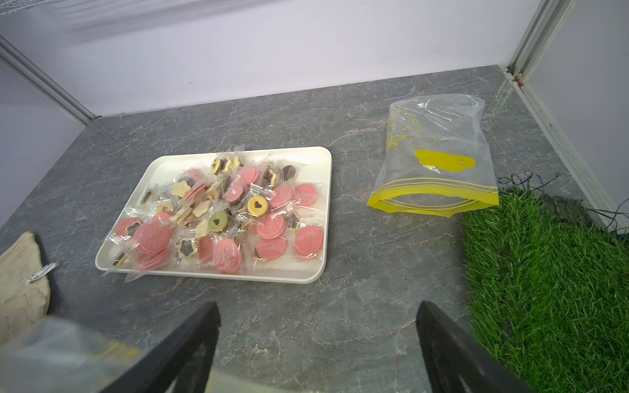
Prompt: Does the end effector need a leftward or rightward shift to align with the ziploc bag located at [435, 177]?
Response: right

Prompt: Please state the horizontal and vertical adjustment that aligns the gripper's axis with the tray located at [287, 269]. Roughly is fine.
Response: left by 4 cm, then down by 15 cm

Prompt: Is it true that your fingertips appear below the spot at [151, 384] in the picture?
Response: no

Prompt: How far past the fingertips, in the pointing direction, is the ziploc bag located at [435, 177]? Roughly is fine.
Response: 20 cm

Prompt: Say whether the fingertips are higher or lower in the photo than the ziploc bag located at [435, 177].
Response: lower

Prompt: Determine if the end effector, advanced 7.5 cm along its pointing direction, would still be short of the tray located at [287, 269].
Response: yes

